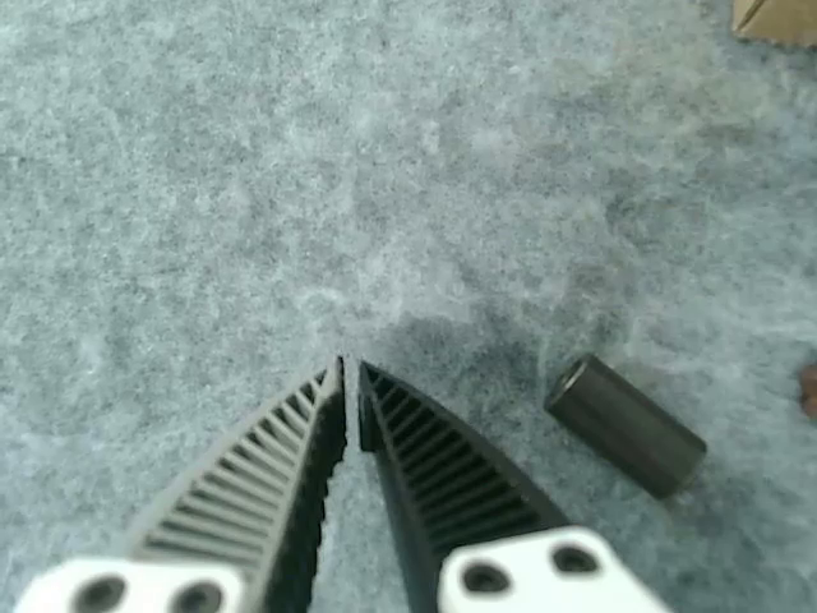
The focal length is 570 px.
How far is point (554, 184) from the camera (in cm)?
15.0
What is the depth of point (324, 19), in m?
0.162
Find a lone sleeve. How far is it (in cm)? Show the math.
Pixel: (626, 427)
Edge pixels: (603, 455), (648, 397)
Apparent size = sqrt((648 - 603)^2 + (455 - 397)^2) = 73 px
Physical size ≈ 1.6 cm
Distance from the camera = focal length * physical size / apparent size = 570 * 1.6 / 73 = 12.5 cm
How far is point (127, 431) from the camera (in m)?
0.148
